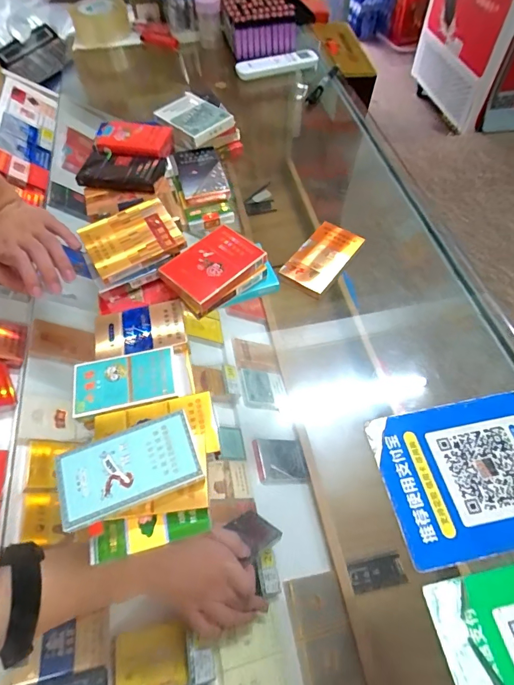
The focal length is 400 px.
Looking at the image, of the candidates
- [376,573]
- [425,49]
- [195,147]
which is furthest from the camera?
[425,49]

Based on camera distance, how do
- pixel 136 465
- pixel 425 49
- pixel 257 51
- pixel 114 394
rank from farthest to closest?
pixel 425 49 > pixel 257 51 > pixel 114 394 > pixel 136 465

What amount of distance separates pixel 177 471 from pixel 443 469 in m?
0.218

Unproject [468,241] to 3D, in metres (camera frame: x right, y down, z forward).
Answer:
(0.881, -0.423, 1.652)

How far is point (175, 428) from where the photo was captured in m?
0.305

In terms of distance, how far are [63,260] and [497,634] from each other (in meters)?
0.522

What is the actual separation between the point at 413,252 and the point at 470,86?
4.001ft

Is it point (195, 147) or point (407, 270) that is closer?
point (195, 147)

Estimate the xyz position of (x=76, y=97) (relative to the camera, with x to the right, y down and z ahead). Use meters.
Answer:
(-0.413, -0.560, 0.905)

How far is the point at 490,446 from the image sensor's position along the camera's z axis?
1.111 ft

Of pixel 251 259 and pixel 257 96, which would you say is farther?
pixel 257 96

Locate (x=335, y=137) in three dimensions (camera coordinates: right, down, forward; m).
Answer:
(0.249, -0.653, 1.259)

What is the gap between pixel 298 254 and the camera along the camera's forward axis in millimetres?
456

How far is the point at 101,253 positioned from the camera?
0.406 meters

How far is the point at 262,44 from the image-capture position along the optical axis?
71.7cm

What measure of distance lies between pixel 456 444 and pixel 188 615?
0.326m

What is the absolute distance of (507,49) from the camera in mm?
1734

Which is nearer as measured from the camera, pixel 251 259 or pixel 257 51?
pixel 251 259

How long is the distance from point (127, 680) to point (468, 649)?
32.0 cm

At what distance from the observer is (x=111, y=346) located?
37.3 cm

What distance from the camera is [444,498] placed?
1.045ft

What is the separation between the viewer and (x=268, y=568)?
52.1 cm

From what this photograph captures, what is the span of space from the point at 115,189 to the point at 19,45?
882 mm
